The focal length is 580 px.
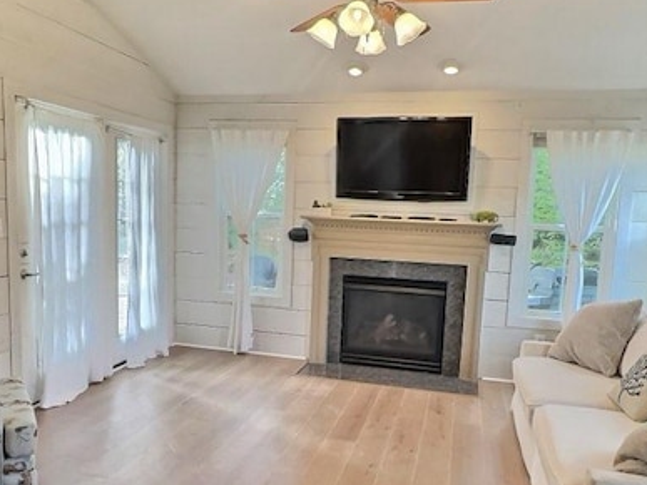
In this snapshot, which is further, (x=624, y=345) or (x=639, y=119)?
(x=639, y=119)

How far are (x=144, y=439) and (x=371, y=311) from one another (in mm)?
2338

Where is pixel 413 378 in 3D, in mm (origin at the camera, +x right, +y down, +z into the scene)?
(743, 1128, 4781)

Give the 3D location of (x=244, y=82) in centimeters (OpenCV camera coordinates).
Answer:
(-68, -136, 507)

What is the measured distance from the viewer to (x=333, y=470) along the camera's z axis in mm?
3065

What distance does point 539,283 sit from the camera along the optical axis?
15.7 ft

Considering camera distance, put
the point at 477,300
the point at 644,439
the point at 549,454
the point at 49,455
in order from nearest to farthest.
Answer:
the point at 644,439 < the point at 549,454 < the point at 49,455 < the point at 477,300

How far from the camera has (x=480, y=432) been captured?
3.70 metres

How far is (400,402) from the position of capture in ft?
13.8

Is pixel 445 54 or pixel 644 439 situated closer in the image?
pixel 644 439

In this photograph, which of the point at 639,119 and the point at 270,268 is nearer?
the point at 639,119

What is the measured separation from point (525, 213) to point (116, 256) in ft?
10.8

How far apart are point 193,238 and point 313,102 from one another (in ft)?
5.51

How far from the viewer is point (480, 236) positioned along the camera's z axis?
4705 millimetres

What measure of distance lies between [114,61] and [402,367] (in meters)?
3.37

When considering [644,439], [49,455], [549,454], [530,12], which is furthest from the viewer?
[530,12]

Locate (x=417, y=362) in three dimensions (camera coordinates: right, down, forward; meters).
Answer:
(0.80, 1.03, 4.99)

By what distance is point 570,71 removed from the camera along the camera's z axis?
441cm

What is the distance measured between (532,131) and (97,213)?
3.40 m

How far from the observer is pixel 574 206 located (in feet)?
15.0

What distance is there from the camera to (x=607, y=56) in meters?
4.20

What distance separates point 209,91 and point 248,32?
105 centimetres

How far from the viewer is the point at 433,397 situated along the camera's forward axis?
4.36 meters
